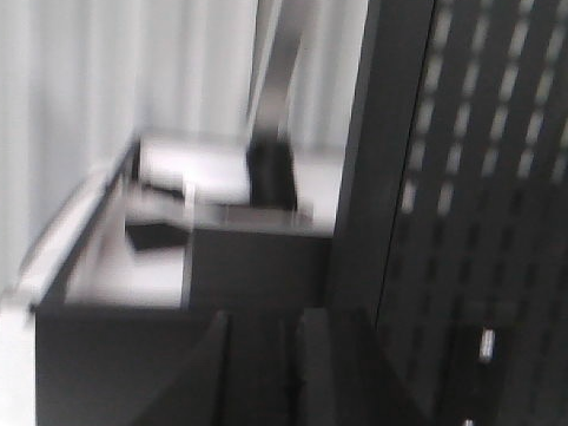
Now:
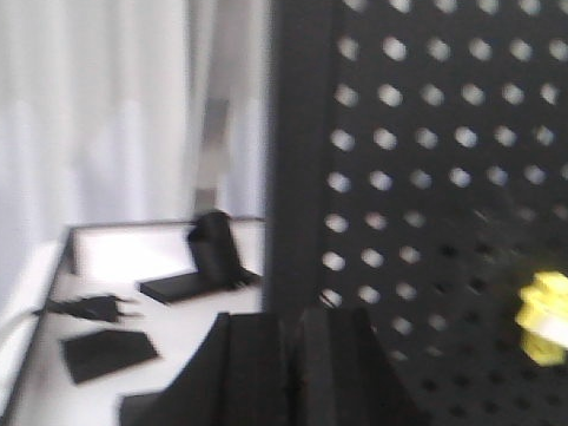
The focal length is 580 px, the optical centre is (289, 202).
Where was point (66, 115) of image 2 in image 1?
[136, 45]
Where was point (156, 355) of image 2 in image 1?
hidden
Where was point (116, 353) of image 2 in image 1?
[175, 232]
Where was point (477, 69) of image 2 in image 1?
out of view
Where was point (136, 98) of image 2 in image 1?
[204, 37]
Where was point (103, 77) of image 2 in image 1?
[176, 12]
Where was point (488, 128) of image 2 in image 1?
out of view
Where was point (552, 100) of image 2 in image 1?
out of view
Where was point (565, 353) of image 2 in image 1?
out of view
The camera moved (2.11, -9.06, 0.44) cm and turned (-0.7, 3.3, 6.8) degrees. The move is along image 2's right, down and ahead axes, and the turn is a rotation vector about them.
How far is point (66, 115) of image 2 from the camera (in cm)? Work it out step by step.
Match in image 1: (136, 45)
Lens distortion: small
With the camera's turn undone = (136, 45) rotated by (0.7, -3.3, -6.8) degrees = (81, 56)
Shift in y = 56 - 115 = -59 px
Pixels from centre = 56 - 202 = -146 px
Depth = (focal length · move down - pixels from centre · move ahead) / shift = (580 · (-9.06) - (-146) · 0.44) / (-59) = (-5254.8 - (-64.24)) / (-59) = -5190.56 / (-59) = 88.0 cm
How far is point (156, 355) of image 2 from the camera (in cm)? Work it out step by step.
Match in image 1: hidden, so can't triangulate
Depth ≈ 49.2 cm
